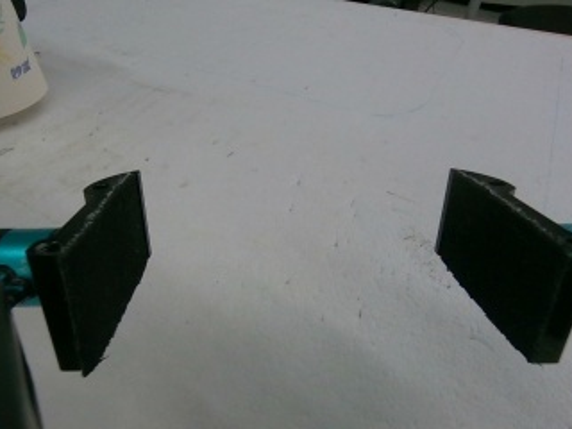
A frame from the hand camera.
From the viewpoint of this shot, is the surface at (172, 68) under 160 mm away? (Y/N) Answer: N
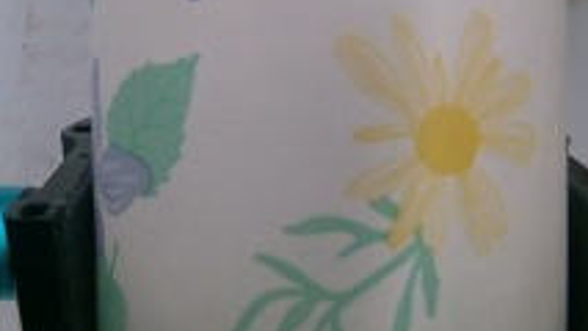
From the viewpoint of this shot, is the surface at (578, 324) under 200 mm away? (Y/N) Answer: Y
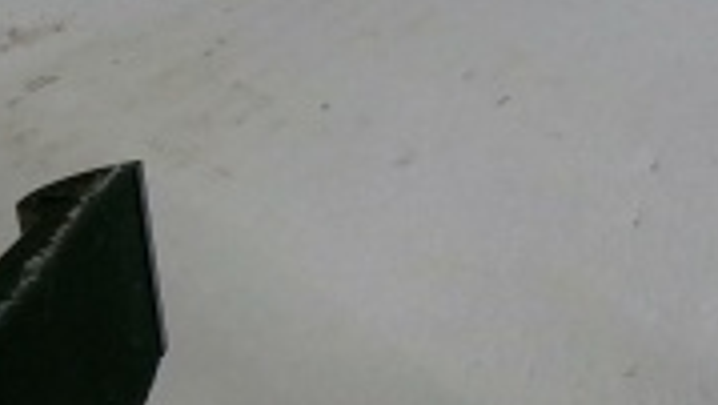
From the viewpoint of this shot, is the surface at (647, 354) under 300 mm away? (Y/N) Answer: Y
